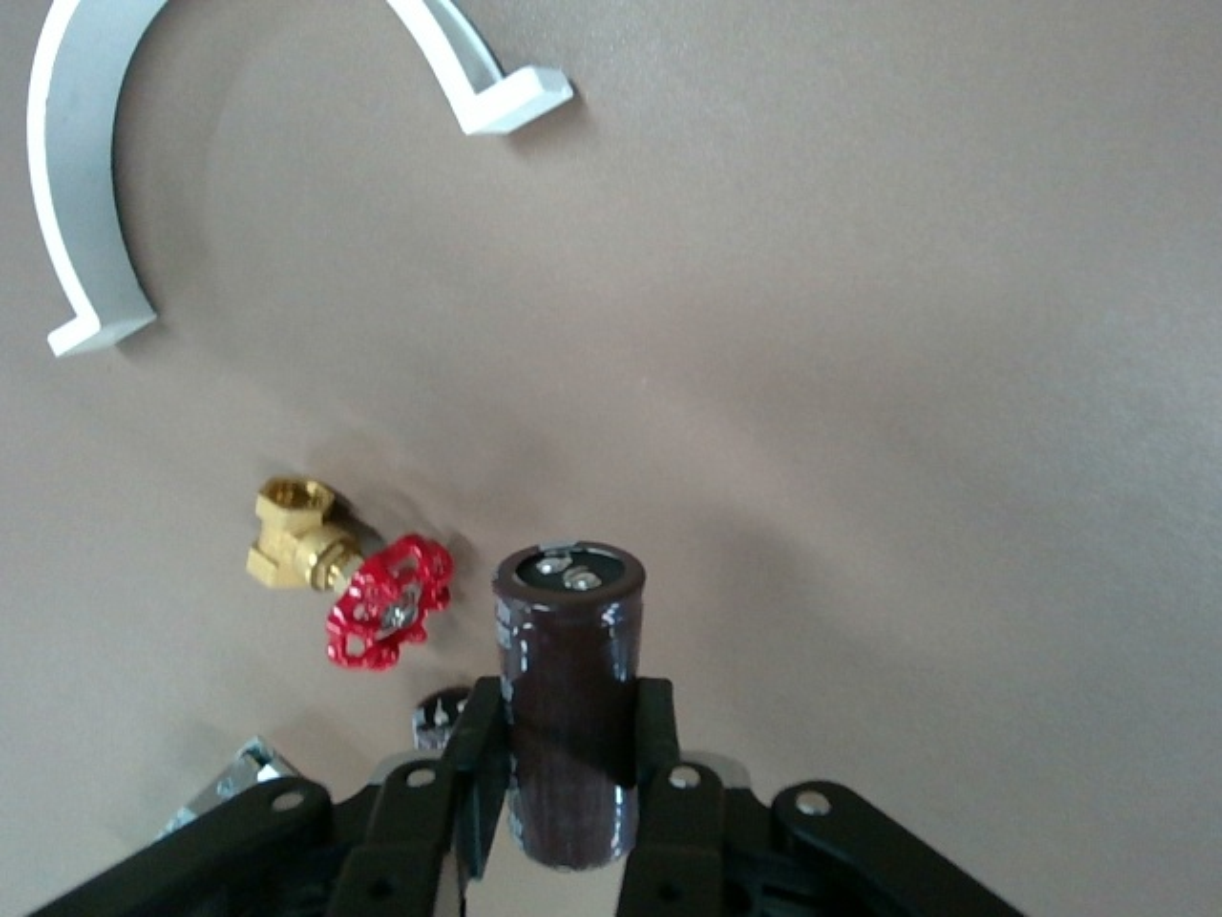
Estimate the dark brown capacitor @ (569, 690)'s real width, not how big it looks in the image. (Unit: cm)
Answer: ~2.7 centimeters
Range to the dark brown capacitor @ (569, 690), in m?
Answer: ~0.144 meters
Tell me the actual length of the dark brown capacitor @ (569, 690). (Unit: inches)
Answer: ~2.7 inches
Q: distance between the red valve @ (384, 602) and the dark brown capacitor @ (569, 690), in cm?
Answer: ~11.2 centimeters
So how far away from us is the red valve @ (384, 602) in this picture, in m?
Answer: ~0.235 meters
